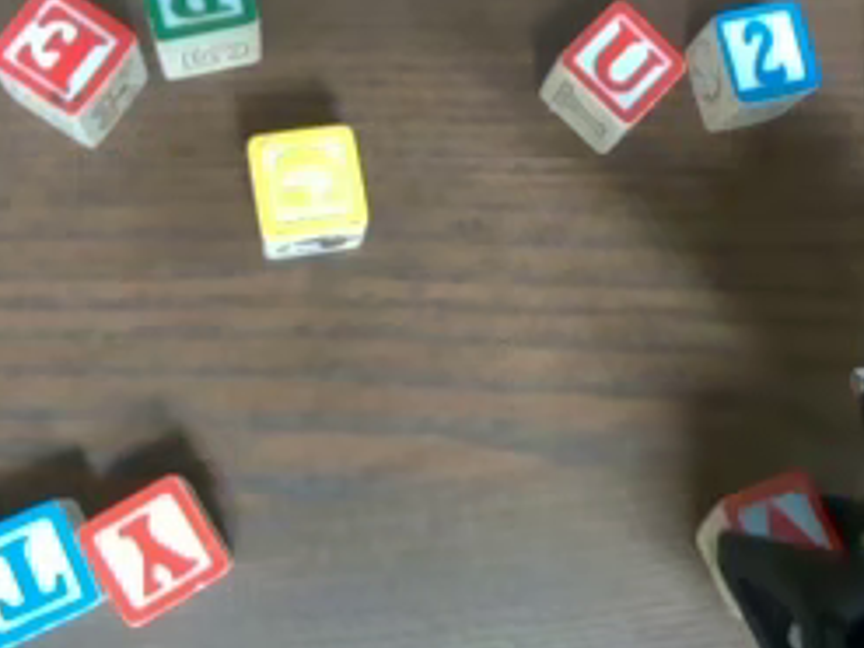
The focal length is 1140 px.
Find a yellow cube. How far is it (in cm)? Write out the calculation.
Position in the image: (309, 183)
Edge pixels: (299, 131), (319, 252)
Size in the image = sqrt((319 - 299)^2 + (252 - 131)^2) = 123 px
Real size ≈ 3.5 cm
Depth = focal length * real size / size in the image = 1140 * 3.5 / 123 = 32.4 cm
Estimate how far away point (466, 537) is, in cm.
34.9
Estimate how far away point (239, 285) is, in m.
0.345
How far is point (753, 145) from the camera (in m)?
0.385
